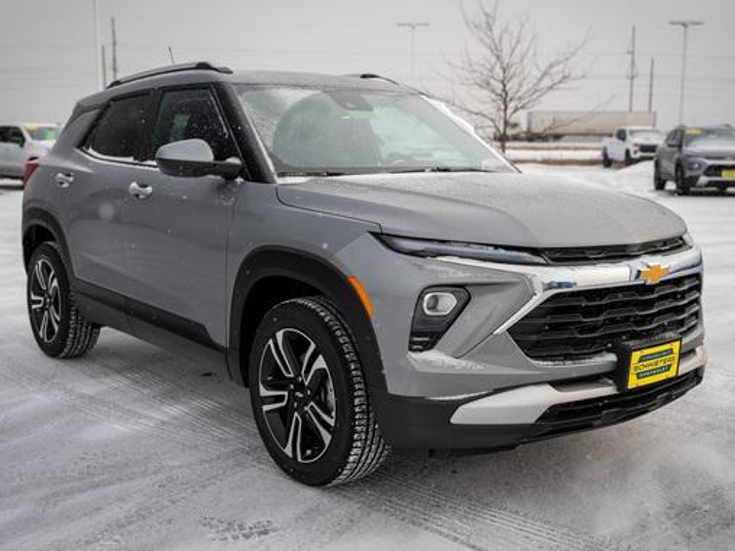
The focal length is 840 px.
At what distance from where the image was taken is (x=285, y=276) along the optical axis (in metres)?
3.51

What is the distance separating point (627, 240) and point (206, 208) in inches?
74.7

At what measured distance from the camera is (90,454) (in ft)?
12.8

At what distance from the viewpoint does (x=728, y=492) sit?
349 centimetres

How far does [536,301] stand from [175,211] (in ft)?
6.53

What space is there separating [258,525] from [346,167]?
66.1 inches

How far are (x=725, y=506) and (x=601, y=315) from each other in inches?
38.6

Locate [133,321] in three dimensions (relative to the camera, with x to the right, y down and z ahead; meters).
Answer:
(-1.28, 0.25, 4.62)

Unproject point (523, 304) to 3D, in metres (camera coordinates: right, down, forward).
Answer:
(0.54, 0.10, 2.93)

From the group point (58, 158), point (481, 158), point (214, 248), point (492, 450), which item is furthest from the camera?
point (58, 158)

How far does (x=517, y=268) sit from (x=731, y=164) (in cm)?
1843

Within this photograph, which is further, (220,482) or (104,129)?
(104,129)

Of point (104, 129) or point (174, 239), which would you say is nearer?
point (174, 239)

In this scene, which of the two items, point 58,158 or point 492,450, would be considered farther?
point 58,158

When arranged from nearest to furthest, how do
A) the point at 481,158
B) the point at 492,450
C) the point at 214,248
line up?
the point at 492,450
the point at 214,248
the point at 481,158

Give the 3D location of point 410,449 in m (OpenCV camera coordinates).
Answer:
(0.16, 0.64, 3.10)

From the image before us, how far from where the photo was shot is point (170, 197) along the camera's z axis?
13.8 ft

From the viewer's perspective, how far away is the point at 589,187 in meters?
3.94

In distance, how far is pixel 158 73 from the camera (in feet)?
15.6

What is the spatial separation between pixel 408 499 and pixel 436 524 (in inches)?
9.5

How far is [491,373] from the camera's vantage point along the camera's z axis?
9.71 ft

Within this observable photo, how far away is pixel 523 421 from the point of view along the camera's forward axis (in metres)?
2.99

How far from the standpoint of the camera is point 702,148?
19.7 m
